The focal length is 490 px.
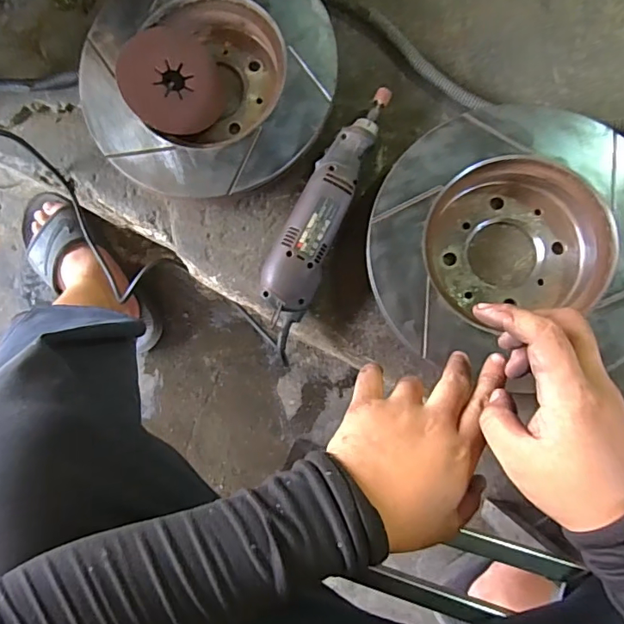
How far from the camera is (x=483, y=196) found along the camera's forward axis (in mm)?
492

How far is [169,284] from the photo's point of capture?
73.0 centimetres

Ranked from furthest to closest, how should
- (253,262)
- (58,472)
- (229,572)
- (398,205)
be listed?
(253,262) → (398,205) → (58,472) → (229,572)

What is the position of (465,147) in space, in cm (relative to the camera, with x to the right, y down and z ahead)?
(13.7, -15.0, 45.8)

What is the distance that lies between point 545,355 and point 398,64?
0.366 meters

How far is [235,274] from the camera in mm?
499

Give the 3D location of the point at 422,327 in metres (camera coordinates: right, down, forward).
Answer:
(0.095, 0.014, 0.441)

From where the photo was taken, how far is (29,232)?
0.706m

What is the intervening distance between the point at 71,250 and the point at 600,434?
635mm

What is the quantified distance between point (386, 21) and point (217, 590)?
1.715 feet

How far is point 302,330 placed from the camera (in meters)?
0.513

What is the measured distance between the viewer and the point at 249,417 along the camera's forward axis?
720mm

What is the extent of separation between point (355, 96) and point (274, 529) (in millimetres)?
417

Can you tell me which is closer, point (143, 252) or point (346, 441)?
point (346, 441)

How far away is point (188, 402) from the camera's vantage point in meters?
0.720

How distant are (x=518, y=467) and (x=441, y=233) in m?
0.264

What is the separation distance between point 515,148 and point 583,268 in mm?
126

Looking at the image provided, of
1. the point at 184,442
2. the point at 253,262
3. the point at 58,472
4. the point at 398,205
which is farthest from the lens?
the point at 184,442

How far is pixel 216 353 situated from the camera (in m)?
0.724

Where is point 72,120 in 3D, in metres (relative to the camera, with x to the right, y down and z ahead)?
(-0.271, -0.216, 0.527)

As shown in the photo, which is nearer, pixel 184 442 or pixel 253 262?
pixel 253 262

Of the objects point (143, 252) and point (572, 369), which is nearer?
point (572, 369)

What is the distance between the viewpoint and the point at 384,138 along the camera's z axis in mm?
510
